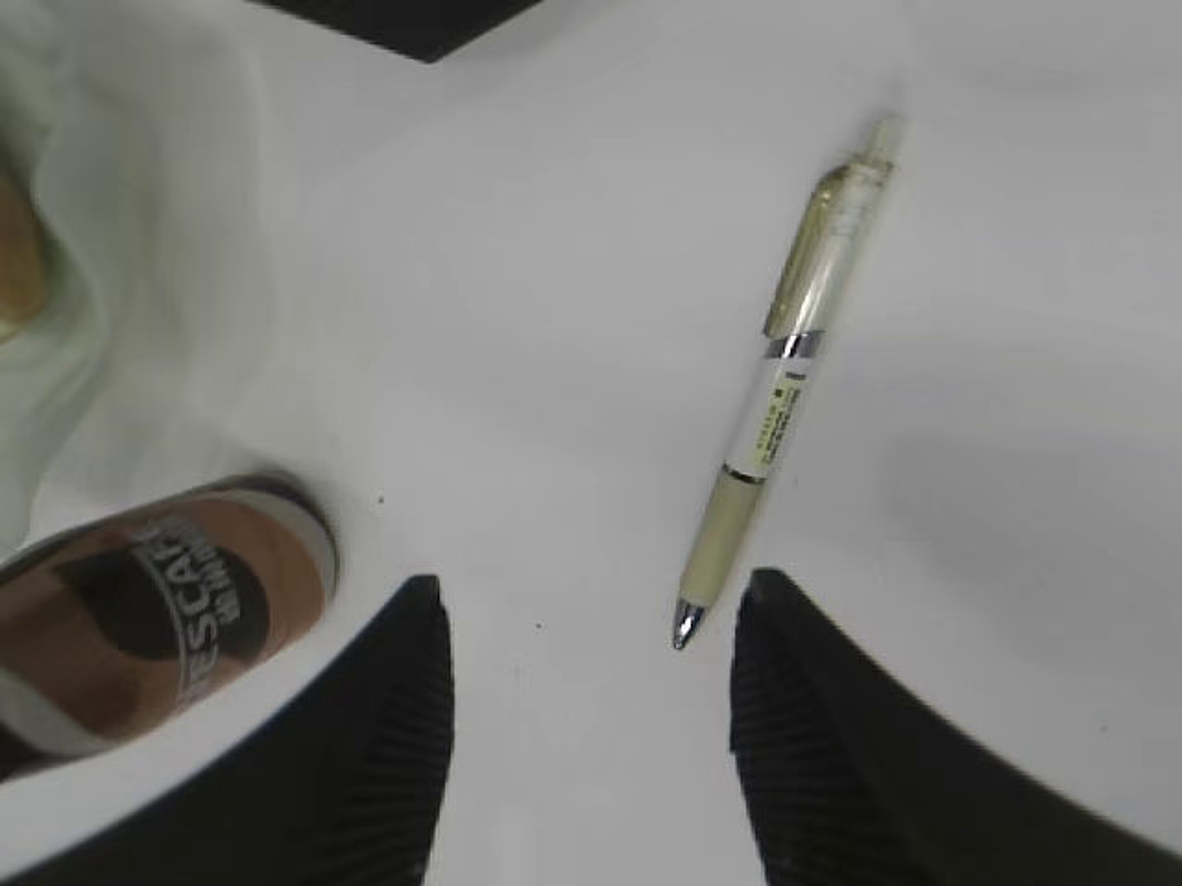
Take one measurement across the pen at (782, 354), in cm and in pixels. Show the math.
Actual span ≈ 14.2 cm
Edge pixels: (672, 631), (875, 124)
Span in the image = sqrt((875 - 672)^2 + (631 - 124)^2) = 546 px
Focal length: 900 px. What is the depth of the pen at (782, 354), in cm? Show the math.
Distance from the camera = focal length * actual span / span in the image = 900 * 14.2 / 546 = 23.4 cm
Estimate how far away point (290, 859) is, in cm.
6.2
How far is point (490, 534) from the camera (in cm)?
27.7
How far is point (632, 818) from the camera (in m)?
0.275
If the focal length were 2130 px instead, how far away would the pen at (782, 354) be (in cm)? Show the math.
Distance from the camera = focal length * actual span / span in the image = 2130 * 14.2 / 546 = 55.4 cm
